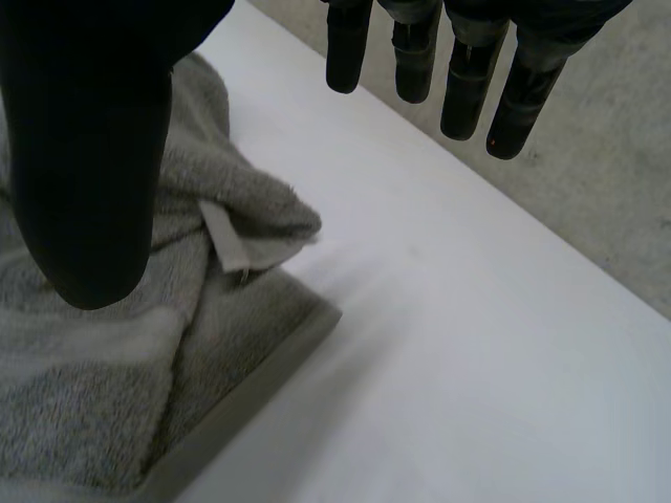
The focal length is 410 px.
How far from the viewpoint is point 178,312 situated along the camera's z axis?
249mm

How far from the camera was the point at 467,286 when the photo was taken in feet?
1.409

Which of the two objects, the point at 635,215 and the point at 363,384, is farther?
the point at 635,215

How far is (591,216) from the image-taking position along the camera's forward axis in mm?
633

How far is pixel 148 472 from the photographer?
19.4 centimetres

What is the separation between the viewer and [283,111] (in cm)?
53.6

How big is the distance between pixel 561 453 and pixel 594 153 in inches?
18.34

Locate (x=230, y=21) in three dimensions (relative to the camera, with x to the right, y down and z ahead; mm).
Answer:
(-176, -393, 710)

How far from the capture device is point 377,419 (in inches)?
10.53

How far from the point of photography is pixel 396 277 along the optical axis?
38.9 cm

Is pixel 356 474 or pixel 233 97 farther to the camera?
pixel 233 97

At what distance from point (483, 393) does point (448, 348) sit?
0.144 ft

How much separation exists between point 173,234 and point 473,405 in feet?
0.827

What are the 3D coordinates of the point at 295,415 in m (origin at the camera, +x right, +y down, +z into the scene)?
(-0.022, 0.099, 0.245)

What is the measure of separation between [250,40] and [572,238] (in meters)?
0.617

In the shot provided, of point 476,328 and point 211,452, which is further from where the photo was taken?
point 476,328

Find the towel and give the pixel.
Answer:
(127, 356)

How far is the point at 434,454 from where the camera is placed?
26.7 centimetres
